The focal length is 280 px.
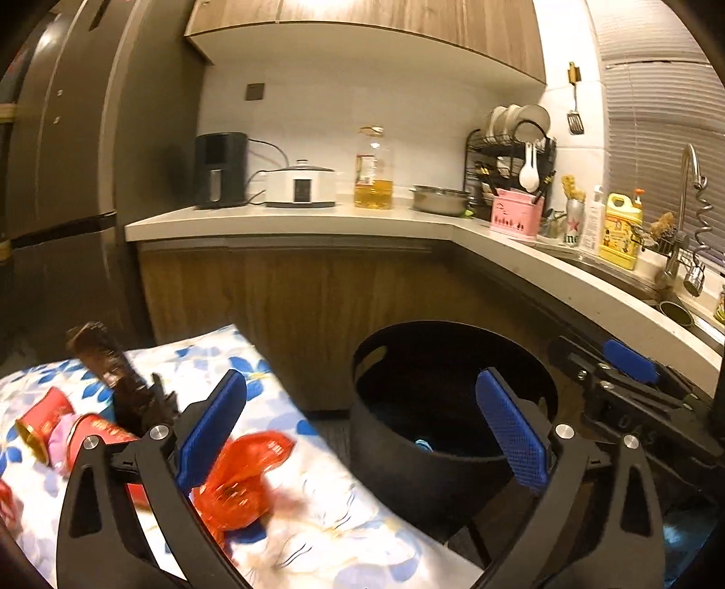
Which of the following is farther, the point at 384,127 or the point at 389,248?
the point at 384,127

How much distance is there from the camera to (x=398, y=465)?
191 mm

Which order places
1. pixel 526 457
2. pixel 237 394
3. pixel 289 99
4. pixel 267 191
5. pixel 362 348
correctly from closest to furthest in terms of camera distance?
pixel 526 457
pixel 237 394
pixel 362 348
pixel 267 191
pixel 289 99

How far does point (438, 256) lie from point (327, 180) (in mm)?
477

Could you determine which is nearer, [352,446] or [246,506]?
[246,506]

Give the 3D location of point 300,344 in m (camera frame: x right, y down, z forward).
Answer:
(-0.187, 0.149, 0.852)

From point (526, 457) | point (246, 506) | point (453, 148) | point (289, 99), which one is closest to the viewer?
point (526, 457)

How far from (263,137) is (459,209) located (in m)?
0.918

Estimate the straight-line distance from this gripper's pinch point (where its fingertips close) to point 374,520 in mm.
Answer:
163

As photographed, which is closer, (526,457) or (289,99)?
(526,457)

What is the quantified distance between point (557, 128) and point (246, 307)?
4.597 ft

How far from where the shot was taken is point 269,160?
3.624 feet

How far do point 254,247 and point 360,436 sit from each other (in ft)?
2.052

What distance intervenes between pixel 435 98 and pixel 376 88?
30.2 cm

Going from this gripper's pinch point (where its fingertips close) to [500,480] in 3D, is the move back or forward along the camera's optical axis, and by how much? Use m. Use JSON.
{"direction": "forward", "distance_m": 0.044}

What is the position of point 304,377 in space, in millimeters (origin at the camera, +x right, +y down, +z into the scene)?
(-189, 275, 906)

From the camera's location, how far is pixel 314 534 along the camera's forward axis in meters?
0.159

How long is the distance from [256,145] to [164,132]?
0.447 m

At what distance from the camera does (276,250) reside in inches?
28.78

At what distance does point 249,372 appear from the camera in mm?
367

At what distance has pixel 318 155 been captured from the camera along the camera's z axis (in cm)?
113.4

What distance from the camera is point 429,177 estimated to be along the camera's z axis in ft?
4.125

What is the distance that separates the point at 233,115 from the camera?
3.246ft

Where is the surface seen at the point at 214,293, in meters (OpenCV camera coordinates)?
(-0.430, -0.007, 0.744)

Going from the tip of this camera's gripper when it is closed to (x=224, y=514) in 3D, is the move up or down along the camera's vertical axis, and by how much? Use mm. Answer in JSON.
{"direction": "down", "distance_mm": 110}

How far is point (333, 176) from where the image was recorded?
0.960 meters

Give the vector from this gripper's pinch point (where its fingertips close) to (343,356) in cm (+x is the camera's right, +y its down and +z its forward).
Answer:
(-5.5, 16.1, 76.7)
